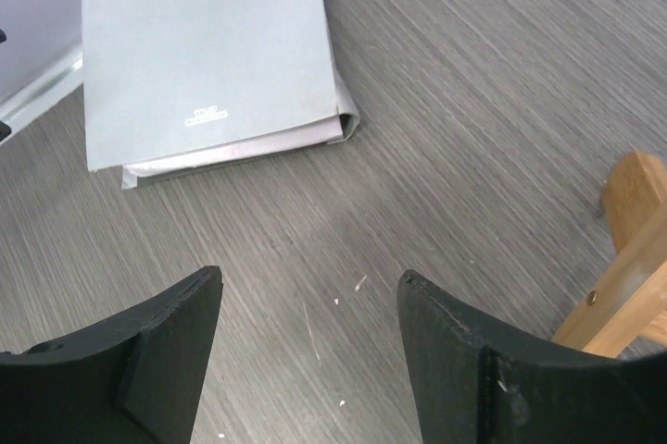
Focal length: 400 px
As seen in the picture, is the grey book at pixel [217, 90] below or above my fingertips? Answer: above
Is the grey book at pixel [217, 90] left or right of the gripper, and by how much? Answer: left by 2.1 in
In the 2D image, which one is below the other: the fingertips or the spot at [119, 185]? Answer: the fingertips
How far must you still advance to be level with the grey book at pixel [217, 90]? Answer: 5.2 in
